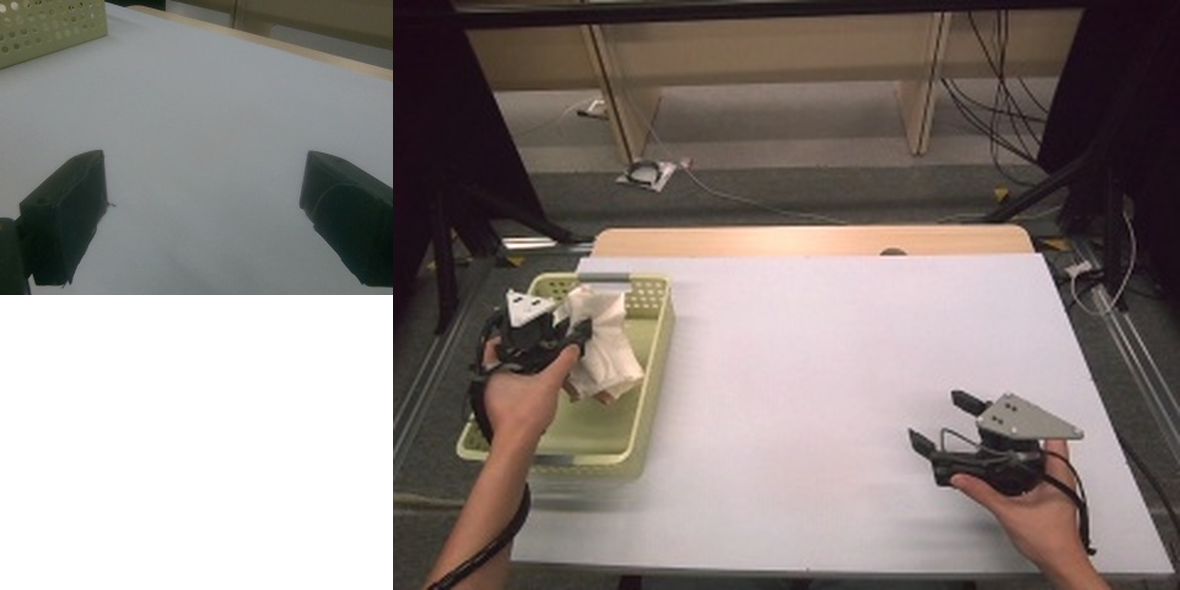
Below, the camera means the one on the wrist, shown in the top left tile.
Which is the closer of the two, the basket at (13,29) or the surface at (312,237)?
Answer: the surface at (312,237)
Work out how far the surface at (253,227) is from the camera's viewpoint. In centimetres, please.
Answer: 17.9cm
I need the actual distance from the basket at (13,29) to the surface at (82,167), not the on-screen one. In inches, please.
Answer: 13.9in
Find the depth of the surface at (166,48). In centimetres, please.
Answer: 40.6cm
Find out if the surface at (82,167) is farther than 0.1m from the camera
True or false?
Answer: false
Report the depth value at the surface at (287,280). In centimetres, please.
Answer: 15.4cm
